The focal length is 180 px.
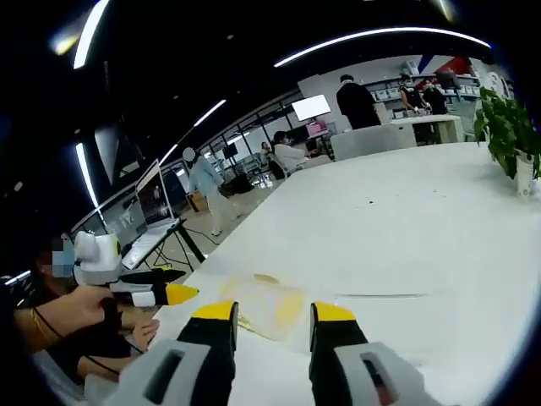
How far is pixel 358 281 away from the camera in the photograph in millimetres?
255

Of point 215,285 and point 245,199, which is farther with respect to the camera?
point 245,199

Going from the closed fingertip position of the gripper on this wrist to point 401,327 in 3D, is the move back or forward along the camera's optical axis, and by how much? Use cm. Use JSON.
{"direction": "forward", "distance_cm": 2.1}

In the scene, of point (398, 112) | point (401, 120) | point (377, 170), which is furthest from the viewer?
point (398, 112)

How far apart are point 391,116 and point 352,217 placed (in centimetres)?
471.0

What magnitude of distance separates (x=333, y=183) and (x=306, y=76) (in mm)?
4953

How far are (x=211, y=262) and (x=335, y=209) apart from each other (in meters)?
0.415

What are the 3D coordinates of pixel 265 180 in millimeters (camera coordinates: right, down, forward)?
(-188, -999, 4848)

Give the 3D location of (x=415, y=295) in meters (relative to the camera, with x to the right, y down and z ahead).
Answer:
(0.207, 0.114, 0.175)

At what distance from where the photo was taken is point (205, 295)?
1.258ft

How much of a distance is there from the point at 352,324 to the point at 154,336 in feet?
1.501

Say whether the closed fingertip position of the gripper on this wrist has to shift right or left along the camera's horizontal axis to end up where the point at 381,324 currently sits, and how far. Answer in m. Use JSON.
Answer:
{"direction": "right", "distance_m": 0.135}

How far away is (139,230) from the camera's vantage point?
13.479ft

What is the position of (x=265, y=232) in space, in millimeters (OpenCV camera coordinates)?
(-19, 49, 563)

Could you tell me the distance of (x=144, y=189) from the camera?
62.6 cm

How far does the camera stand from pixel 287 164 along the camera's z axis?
7.503 feet

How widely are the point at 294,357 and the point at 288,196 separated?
658mm

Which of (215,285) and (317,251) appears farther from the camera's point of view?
(215,285)

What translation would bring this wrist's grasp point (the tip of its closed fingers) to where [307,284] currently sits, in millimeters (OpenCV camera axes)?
(53, 68, 176)

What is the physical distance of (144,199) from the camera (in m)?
0.648

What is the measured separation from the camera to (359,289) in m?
0.241

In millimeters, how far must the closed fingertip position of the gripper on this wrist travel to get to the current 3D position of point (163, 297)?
181

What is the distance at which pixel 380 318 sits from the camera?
0.588 ft

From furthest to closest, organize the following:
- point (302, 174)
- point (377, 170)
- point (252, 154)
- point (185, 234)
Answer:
point (252, 154)
point (302, 174)
point (185, 234)
point (377, 170)

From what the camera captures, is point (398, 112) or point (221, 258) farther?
point (398, 112)

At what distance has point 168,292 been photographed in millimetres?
200

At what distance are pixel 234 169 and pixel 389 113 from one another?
15.247ft
